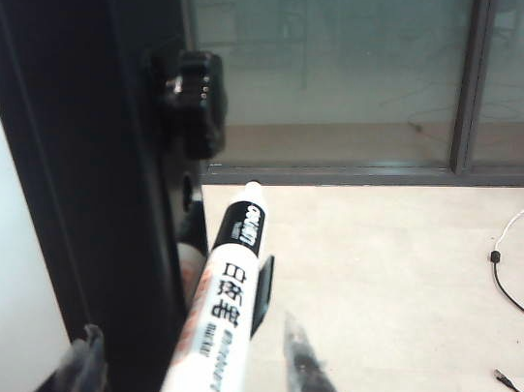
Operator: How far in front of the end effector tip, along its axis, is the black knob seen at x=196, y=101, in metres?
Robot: Roughly 0.017 m.
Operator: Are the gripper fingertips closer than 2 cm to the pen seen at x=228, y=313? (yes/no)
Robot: Yes.
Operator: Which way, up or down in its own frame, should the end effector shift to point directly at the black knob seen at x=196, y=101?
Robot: Up.
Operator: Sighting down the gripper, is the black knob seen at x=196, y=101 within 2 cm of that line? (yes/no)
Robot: No.
